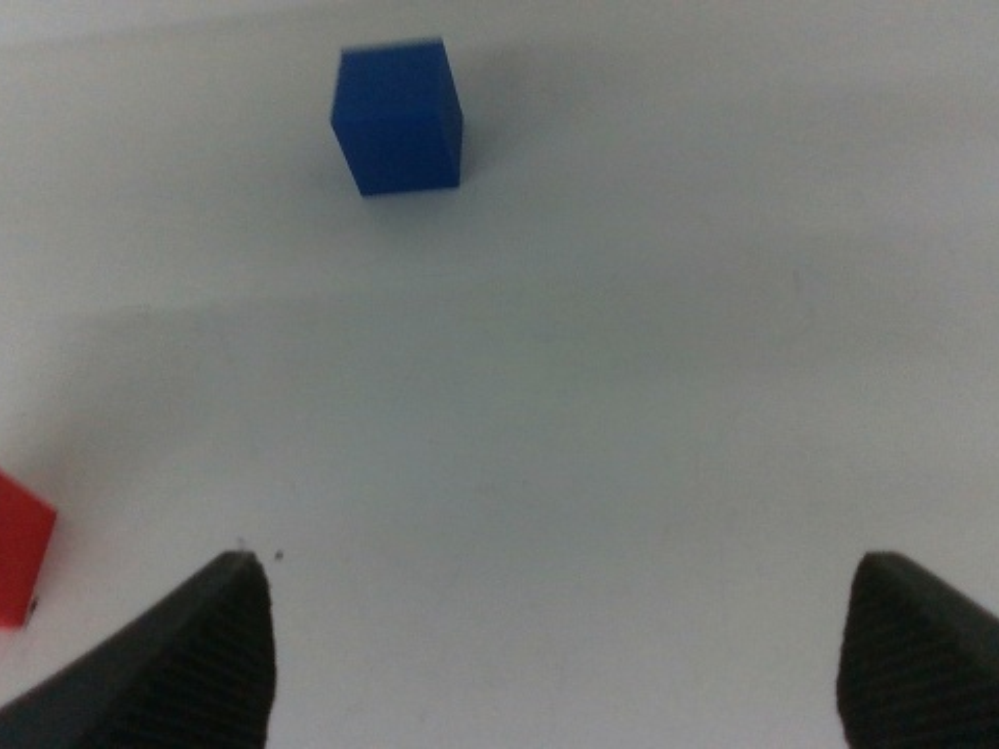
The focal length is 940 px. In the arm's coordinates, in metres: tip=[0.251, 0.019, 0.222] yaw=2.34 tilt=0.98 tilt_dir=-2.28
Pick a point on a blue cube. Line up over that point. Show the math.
Blue cube: pixel (396, 117)
Where the gripper would land: below the image
Offset right in the image ≈ -0.080 m
Offset up in the image ≈ 0.306 m
Image right, in the arm's axes = (cos(yaw), sin(yaw)) = (cos(2.34), sin(2.34)) = (-0.696, 0.718)
Image up, in the arm's axes = (-sin(yaw), cos(yaw)) = (-0.718, -0.696)
Move = offset right × image right + offset up × image up = -0.080 × (-0.696, 0.718) + 0.306 × (-0.718, -0.696) = (-0.164, -0.270) m
Goal = tip + move = (0.251, 0.019) + (-0.164, -0.270) = (0.087, -0.251) m
Length of the move = √((-0.164)² + (-0.270)²) = 0.316 m
Lined up to begin with (within 0.02 m)? 0.316 ≥ 0.02, so no
